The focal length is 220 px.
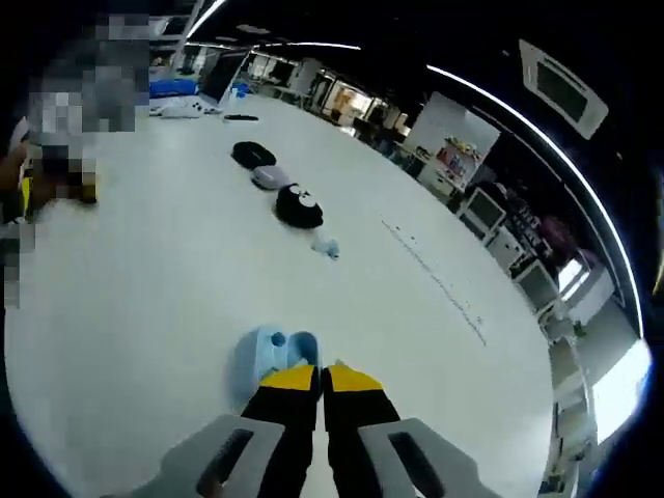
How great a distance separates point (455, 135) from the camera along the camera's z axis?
2.79m

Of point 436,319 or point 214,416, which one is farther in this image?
point 436,319

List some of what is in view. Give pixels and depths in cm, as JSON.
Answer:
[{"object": "case", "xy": [272, 354], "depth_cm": 11.0}]

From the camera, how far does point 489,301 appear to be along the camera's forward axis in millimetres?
380

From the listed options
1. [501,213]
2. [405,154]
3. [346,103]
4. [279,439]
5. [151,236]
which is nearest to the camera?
[279,439]

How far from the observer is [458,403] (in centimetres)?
17.4

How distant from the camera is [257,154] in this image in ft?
1.05

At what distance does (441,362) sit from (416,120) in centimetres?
555.2

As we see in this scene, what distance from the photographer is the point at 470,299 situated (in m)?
0.34

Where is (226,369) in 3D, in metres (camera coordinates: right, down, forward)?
(-0.065, 0.072, 0.125)

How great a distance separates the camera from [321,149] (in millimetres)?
555

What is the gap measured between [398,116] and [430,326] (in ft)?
18.77

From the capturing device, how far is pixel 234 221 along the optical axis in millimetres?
226

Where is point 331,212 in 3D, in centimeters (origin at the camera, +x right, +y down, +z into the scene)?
(1.2, -7.7, 32.5)

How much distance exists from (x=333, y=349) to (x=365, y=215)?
257 mm

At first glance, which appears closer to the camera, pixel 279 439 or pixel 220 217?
pixel 279 439

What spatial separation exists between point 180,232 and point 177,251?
0.03 m

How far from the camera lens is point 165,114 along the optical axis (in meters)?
0.38
